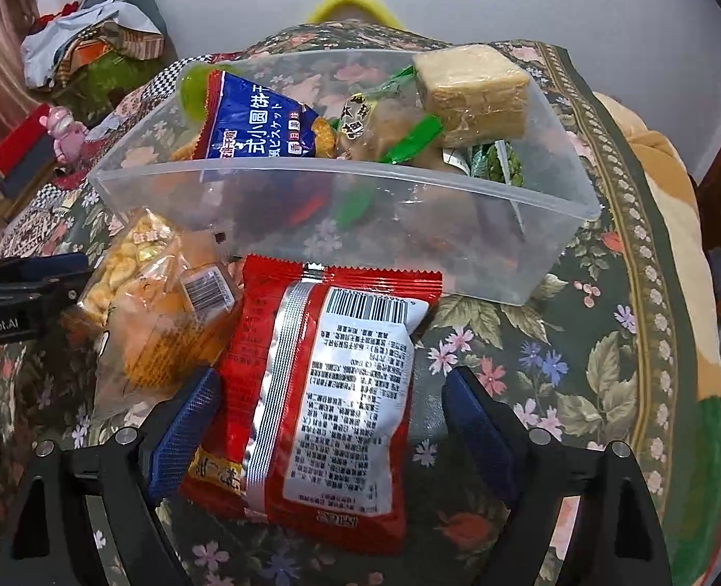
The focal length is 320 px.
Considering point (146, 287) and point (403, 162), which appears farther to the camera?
point (403, 162)

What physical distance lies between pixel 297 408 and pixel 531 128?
0.18 metres

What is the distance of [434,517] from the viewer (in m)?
0.10

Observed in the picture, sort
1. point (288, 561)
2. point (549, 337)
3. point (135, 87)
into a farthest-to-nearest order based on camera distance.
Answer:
point (135, 87) > point (549, 337) > point (288, 561)

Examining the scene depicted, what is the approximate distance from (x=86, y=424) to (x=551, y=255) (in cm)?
25.0

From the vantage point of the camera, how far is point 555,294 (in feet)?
0.48

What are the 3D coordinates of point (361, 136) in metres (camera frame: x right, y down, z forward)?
(0.002, -0.087, 0.163)

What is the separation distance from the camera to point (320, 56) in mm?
187

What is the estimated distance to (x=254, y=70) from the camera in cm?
20.3

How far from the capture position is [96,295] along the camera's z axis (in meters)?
0.11

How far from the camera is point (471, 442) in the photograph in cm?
8.6

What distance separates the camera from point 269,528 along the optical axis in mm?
96

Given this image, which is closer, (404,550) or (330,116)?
(404,550)

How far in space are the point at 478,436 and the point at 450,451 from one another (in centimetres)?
3.6

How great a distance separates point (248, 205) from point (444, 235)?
8.1 cm

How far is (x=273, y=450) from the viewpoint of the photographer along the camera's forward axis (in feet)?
0.31

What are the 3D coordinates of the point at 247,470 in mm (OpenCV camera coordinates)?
(-37, 60, 91)

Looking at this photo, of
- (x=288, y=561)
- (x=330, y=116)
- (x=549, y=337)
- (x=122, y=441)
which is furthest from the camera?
(x=330, y=116)

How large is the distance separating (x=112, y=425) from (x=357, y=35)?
0.55 metres

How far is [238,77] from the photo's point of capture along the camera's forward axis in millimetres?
149

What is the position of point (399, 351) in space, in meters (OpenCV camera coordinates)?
(0.014, 0.020, 0.108)

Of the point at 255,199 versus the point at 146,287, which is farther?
the point at 255,199

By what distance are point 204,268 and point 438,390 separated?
10.4 centimetres
